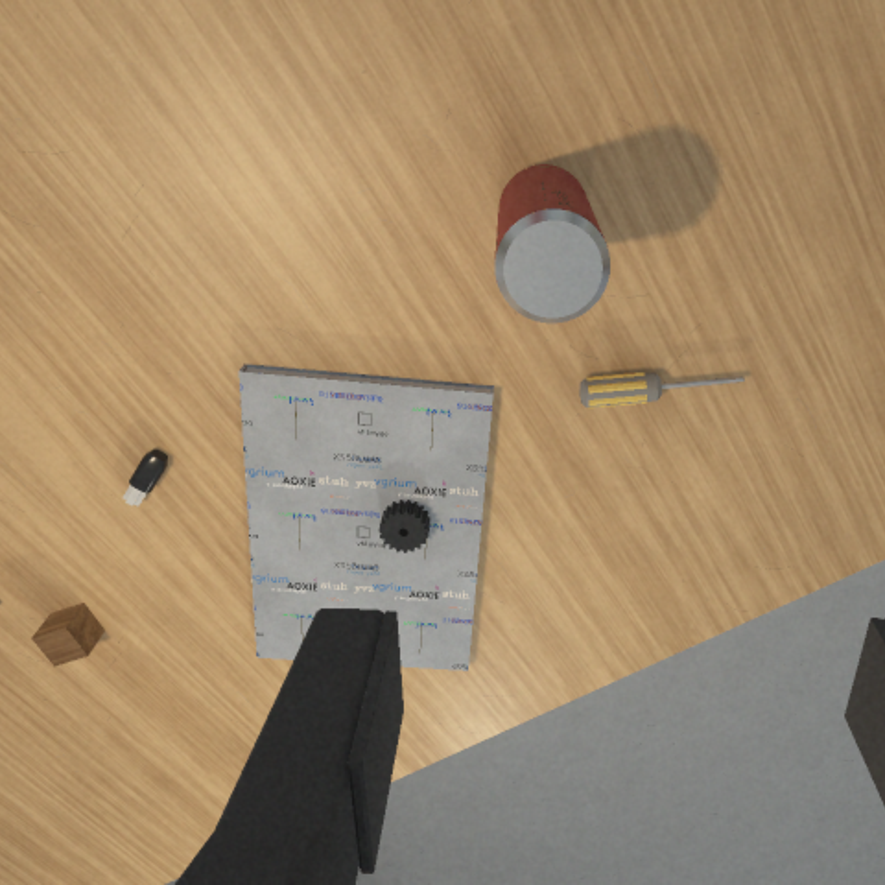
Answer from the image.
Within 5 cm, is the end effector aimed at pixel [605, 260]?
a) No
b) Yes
b) Yes
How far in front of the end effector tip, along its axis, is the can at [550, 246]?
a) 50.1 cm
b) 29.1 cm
b) 29.1 cm
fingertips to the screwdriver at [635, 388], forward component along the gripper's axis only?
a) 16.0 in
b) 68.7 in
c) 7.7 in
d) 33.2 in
a) 16.0 in
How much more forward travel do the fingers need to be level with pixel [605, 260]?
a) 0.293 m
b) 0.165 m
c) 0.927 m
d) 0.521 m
a) 0.293 m
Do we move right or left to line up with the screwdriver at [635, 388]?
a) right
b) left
a) right
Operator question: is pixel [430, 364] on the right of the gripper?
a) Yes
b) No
b) No
